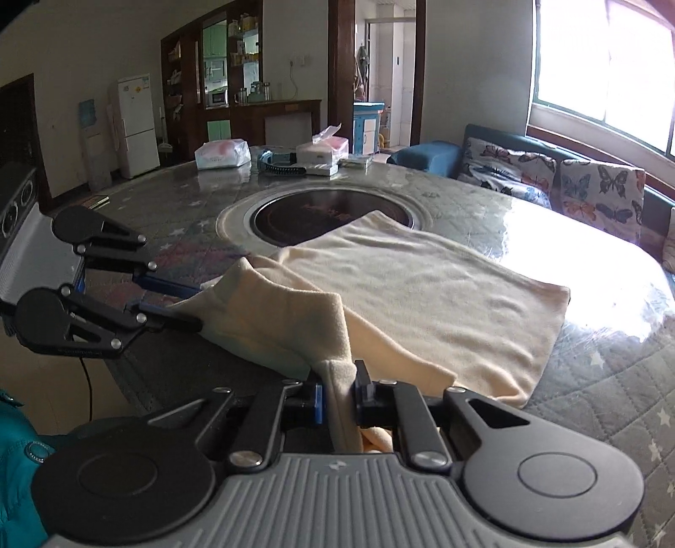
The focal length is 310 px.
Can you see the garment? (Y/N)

Y

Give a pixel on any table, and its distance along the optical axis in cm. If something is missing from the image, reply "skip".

(591,380), 19.7cm

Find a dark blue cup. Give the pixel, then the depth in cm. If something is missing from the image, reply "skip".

skip

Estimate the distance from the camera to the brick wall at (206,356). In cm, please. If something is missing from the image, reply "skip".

skip

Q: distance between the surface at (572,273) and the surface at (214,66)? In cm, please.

485.2

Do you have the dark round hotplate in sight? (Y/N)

Y

